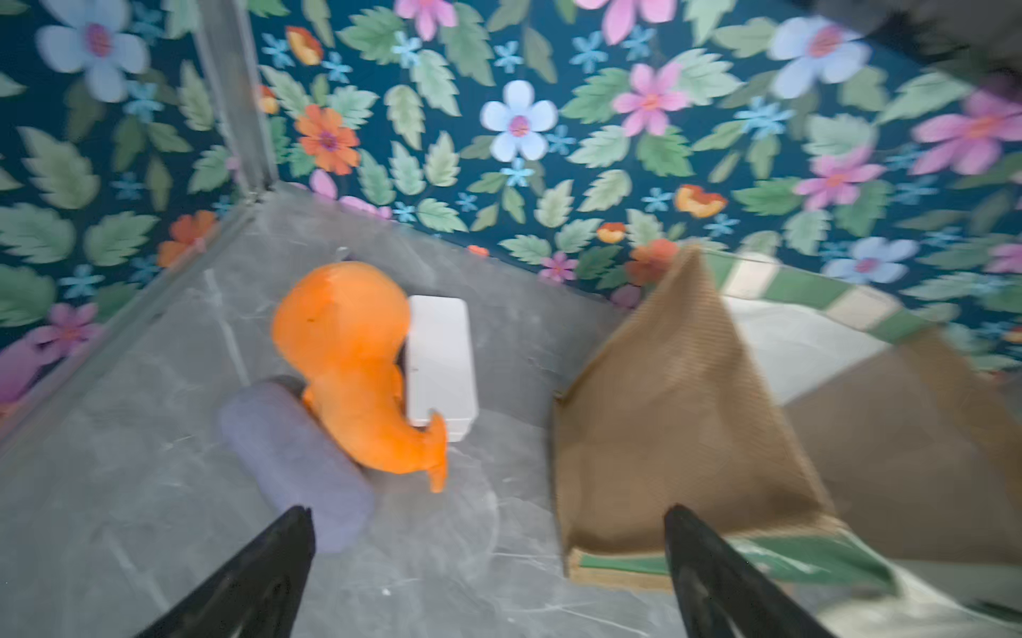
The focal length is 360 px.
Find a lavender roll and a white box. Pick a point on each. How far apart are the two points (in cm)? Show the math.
Lavender roll: at (298, 463), depth ≈ 28.9 cm
White box: at (443, 359), depth ≈ 36.5 cm
Difference across the image ≈ 12.8 cm
Depth difference = 36.5 − 28.9 = 7.6 cm
Total distance = √(difference across the image² + depth difference²) = √(12.8² + 7.6²) = 14.9 cm
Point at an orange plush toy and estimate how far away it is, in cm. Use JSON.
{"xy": [347, 353], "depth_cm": 31.5}
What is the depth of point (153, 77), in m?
0.38
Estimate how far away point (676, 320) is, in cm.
24.9
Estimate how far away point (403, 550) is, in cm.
31.1
